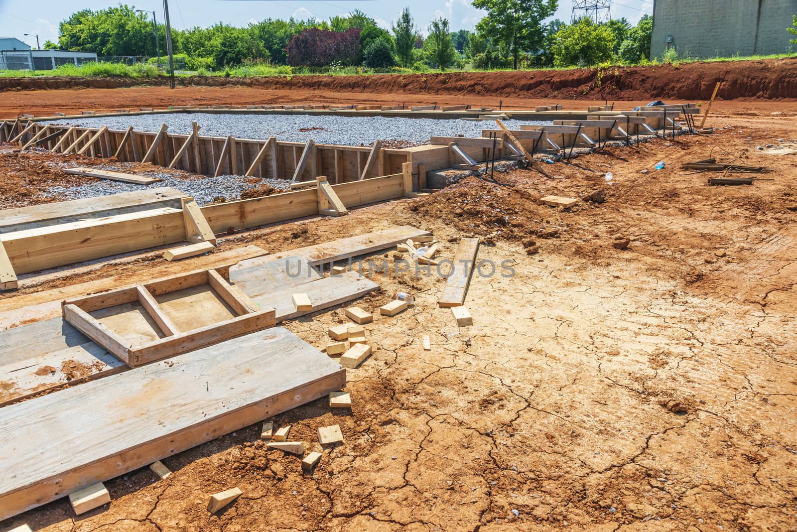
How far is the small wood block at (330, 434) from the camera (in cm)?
335.2
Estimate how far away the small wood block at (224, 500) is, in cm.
281.8
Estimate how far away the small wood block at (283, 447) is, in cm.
322.9
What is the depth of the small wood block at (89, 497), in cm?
276.2
